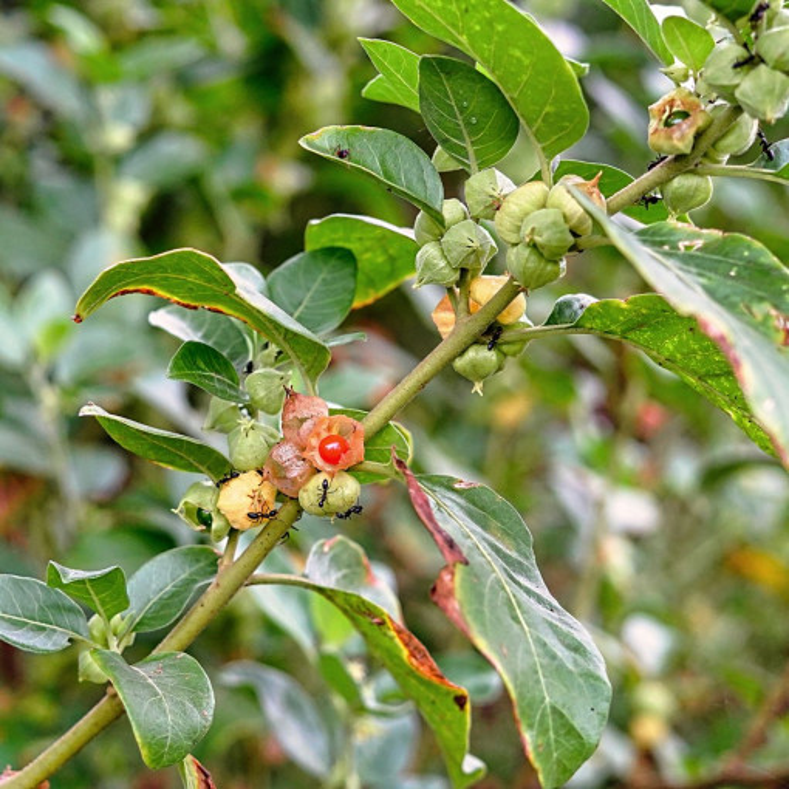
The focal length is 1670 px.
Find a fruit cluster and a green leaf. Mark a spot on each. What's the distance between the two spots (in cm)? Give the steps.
Fruit cluster: at (474, 248), depth ≈ 31.6 cm
Green leaf: at (208, 293), depth ≈ 32.4 cm
Offset in the image plane ≈ 5.2 cm
Depth offset = 32.4 − 31.6 = 0.8 cm
Distance = √(offset in the image plane² + depth offset²) = √(5.2² + 0.8²) = 5.3 cm
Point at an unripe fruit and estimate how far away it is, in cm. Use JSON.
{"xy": [330, 494], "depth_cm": 31.3}
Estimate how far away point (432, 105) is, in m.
0.32
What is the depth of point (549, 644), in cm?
30.2
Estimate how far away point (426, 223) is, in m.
0.33
